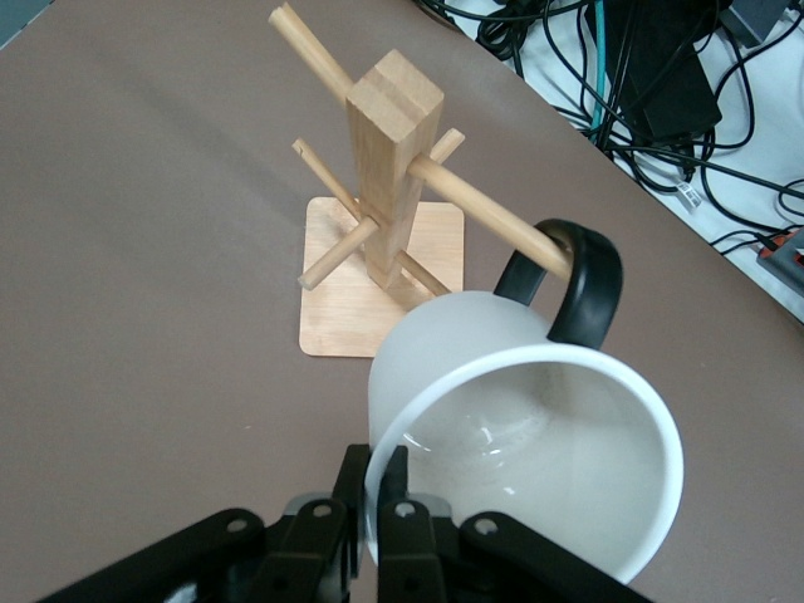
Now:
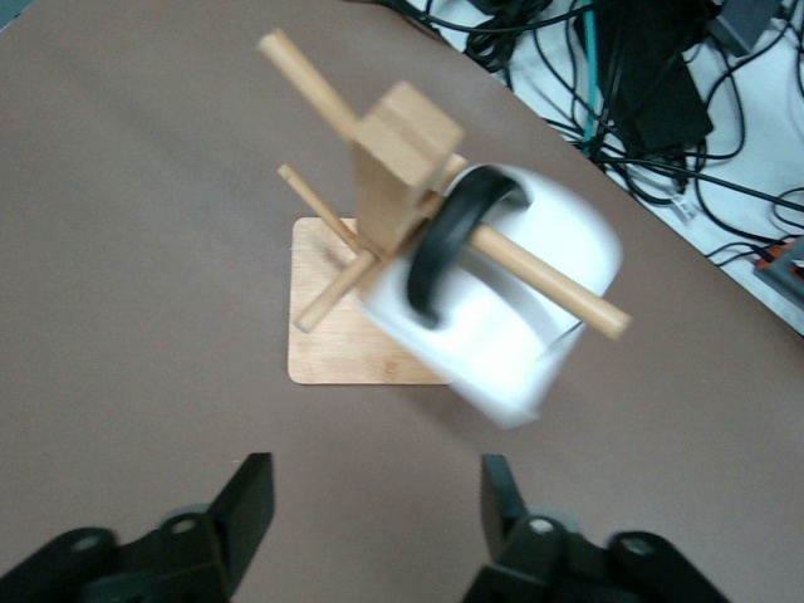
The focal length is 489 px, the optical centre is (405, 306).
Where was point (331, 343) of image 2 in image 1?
[340, 317]
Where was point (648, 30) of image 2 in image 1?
[659, 20]
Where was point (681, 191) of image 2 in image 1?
[687, 179]
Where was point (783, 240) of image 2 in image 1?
[788, 230]
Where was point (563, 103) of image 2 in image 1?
[573, 92]
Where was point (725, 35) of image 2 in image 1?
[737, 26]
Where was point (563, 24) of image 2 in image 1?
[574, 13]
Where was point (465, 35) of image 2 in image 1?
[477, 23]
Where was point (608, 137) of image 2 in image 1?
[616, 125]
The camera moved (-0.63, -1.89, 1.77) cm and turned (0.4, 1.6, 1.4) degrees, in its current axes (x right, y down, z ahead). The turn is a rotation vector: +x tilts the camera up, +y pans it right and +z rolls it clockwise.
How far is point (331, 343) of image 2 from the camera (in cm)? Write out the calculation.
Same point in image 1: (340, 317)
Lens distortion: small
Corrected for the turn = (340, 317) rotated by (-0.4, -1.6, -1.4) degrees = (326, 322)
Disparity in y = 322 − 343 = -21 px
Pixels from centre = 322 − 306 = 16 px
Depth = (focal length × move down − pixels from centre × move ahead) ÷ disparity = (489 × (-1.89) − 16 × 1.77) ÷ (-21) = (-924.21 − 28.32) ÷ (-21) = -952.53 ÷ (-21) = 45.4 cm
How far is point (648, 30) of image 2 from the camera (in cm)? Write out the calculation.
Same point in image 1: (659, 20)
Lens distortion: small
Corrected for the turn = (659, 20) rotated by (-0.4, -1.6, -1.4) degrees = (634, 23)
Disparity in x = 634 − 648 = -14 px
Pixels from centre = 634 − 405 = 229 px
Depth = (focal length × move right − pixels from centre × move ahead) ÷ disparity = (489 × (-0.63) − 229 × 1.77) ÷ (-14) = (-308.07 − 405.33) ÷ (-14) = -713.4 ÷ (-14) = 51.0 cm
